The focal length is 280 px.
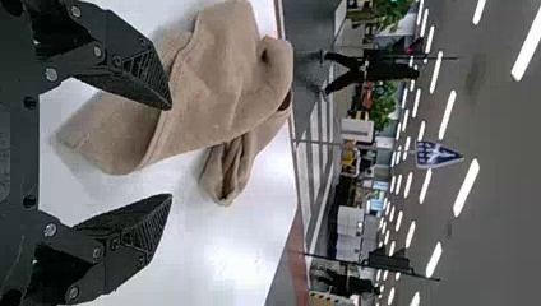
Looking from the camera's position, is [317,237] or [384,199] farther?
[384,199]

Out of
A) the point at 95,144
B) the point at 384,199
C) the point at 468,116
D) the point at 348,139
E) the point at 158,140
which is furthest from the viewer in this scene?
the point at 384,199

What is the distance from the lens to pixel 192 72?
0.317 metres

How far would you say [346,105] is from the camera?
30.624 feet

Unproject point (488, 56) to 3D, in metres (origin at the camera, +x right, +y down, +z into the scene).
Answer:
(3.614, -1.584, 4.545)

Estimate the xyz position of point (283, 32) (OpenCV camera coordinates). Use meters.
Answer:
(0.150, -1.354, 3.121)

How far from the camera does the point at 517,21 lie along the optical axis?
3715mm

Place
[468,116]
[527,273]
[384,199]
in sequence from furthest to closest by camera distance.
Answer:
1. [384,199]
2. [468,116]
3. [527,273]

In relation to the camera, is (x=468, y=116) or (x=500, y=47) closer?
(x=500, y=47)

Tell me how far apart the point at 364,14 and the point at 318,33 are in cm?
397.5

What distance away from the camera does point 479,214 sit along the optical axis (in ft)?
13.848

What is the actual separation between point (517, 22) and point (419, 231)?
5169 millimetres

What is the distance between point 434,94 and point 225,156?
360.70 inches

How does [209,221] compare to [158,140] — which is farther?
[209,221]

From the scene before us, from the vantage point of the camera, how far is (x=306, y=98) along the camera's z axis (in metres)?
4.459

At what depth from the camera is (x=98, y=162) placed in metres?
0.237

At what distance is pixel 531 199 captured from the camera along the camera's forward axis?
296.4cm

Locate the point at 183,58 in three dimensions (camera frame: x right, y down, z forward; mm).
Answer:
(-95, -102, 298)

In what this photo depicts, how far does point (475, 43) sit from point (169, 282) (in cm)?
666.3

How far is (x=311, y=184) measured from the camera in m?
5.410

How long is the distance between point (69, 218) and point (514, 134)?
455.5 cm

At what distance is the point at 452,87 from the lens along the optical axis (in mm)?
6311

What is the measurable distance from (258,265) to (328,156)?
21.112ft
